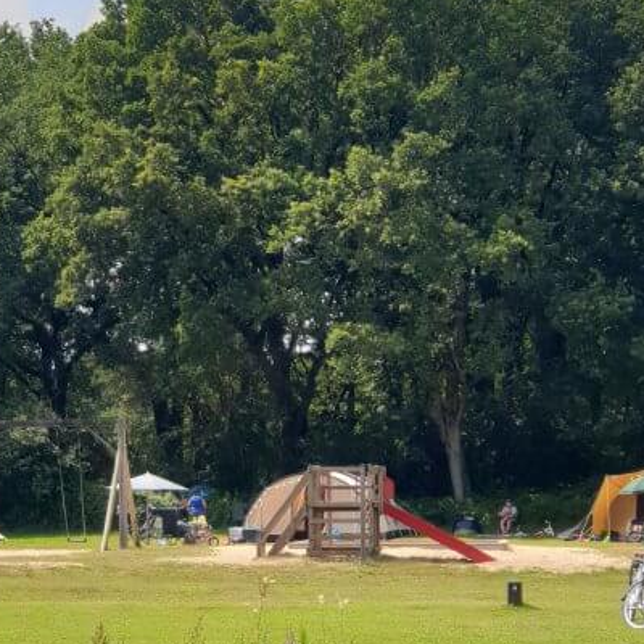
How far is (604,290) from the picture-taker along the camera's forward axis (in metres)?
59.2

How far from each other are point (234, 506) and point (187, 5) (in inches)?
742

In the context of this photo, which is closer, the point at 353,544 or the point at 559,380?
the point at 353,544

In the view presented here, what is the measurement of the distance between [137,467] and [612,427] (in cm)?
1774

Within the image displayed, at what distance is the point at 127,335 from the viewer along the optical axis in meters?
64.4

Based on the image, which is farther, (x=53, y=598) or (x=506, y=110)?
(x=506, y=110)

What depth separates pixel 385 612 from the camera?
26220 mm

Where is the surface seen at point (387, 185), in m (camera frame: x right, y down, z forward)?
(2.10, -4.39, 58.18)

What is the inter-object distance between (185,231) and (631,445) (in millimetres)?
17264

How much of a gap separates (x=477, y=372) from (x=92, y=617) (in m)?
35.4

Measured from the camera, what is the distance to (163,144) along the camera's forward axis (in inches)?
2440

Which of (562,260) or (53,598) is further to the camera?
(562,260)

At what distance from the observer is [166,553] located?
41095 millimetres

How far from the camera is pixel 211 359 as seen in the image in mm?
60794

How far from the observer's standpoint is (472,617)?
25434 millimetres

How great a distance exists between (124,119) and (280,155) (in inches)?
248

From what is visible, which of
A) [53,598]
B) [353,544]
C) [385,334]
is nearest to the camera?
[53,598]

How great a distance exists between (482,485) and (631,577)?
39488mm

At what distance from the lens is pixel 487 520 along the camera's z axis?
58.2 metres

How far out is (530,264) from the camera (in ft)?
198

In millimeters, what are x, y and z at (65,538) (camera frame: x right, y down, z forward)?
(-7744, 6532, 53296)

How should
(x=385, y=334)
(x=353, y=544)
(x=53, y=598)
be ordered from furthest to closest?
(x=385, y=334) → (x=353, y=544) → (x=53, y=598)

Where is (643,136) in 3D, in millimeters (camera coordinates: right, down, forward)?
(10677, -6176, 60533)
